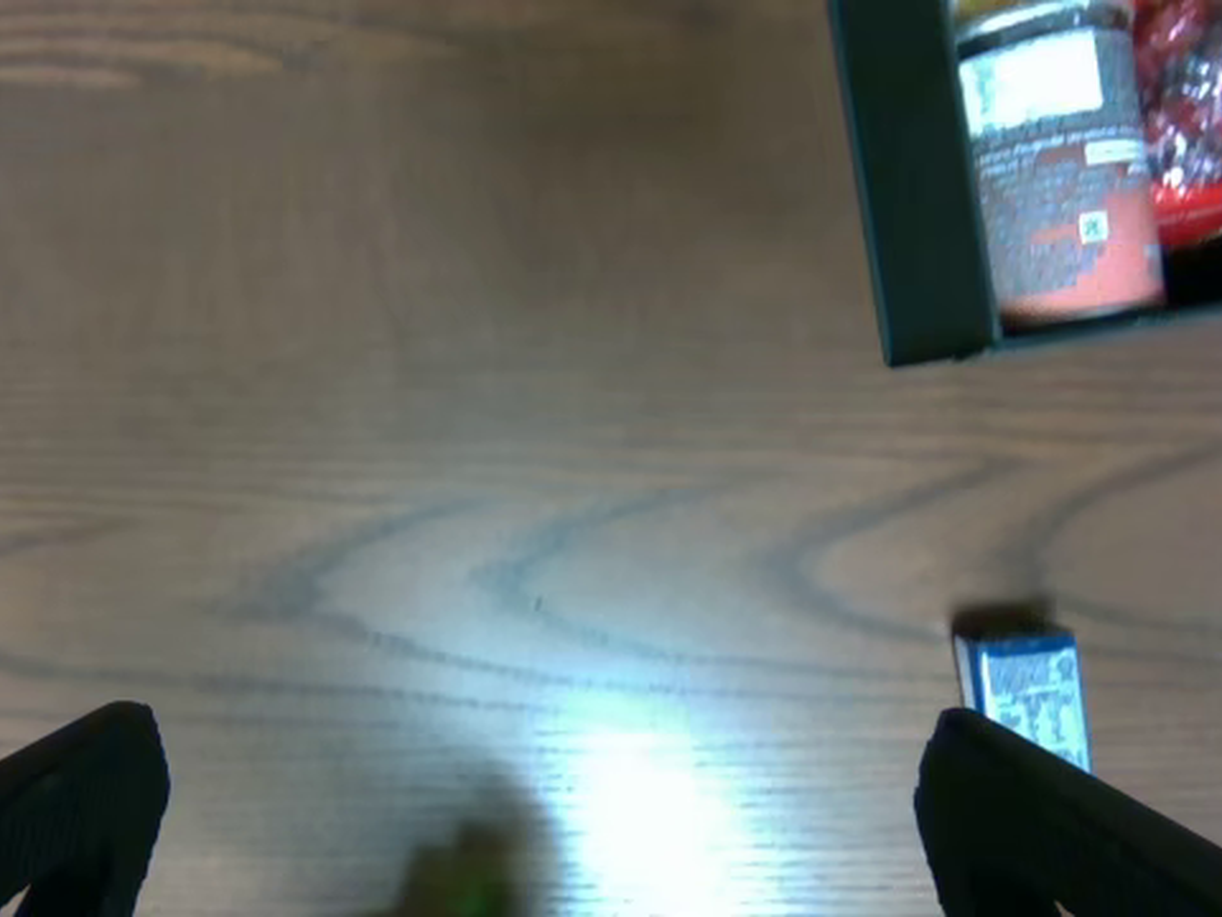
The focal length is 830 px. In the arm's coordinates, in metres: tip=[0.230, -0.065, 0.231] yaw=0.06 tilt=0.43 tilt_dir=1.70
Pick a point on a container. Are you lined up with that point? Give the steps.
Container: pixel (1045, 52)
Spot straight below the gripper: (545, 523)
Gap right in the image ≈ 0.155 m
Gap up in the image ≈ 0.156 m
Image right, in the arm's axes = (cos(yaw), sin(yaw)) = (cos(0.06), sin(0.06)) = (0.998, 0.060)
Image up, in the arm's axes = (-sin(yaw), cos(yaw)) = (-0.060, 0.998)
Move = gap right × image right + gap up × image up = 0.155 × (0.998, 0.060) + 0.156 × (-0.060, 0.998) = (0.145, 0.165) m
Goal = tip + move = (0.230, -0.065) + (0.145, 0.165) = (0.375, 0.100) m
Distance to move = √(0.145² + 0.165²) = 0.220 m
Lined up (within 0.02 m)? 0.220 ≥ 0.02, so no
